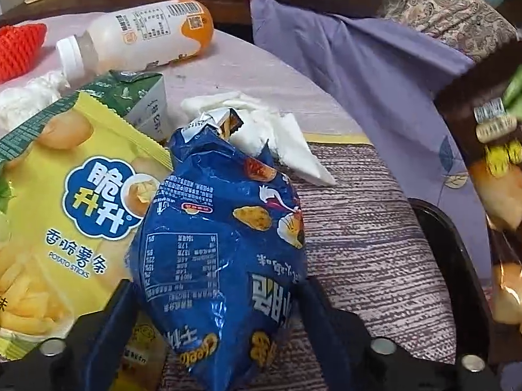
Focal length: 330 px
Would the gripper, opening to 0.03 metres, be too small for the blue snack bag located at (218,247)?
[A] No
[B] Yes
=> [B] Yes
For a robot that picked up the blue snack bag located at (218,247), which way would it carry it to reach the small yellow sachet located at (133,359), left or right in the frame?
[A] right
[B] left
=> [B] left
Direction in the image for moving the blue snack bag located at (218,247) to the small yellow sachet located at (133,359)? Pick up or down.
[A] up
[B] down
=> [B] down
